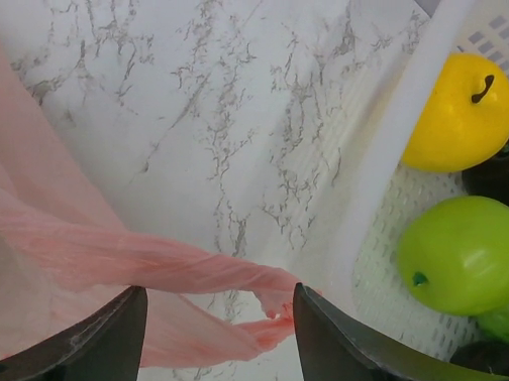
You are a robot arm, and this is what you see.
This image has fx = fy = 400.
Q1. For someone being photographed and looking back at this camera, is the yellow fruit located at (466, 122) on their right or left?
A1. left

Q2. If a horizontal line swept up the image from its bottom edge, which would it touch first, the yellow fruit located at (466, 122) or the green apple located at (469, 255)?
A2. the green apple

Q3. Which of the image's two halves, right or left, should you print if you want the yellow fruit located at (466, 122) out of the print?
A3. left

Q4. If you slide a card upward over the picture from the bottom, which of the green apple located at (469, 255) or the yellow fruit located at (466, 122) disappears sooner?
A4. the green apple

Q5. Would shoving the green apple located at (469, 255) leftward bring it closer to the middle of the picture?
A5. yes

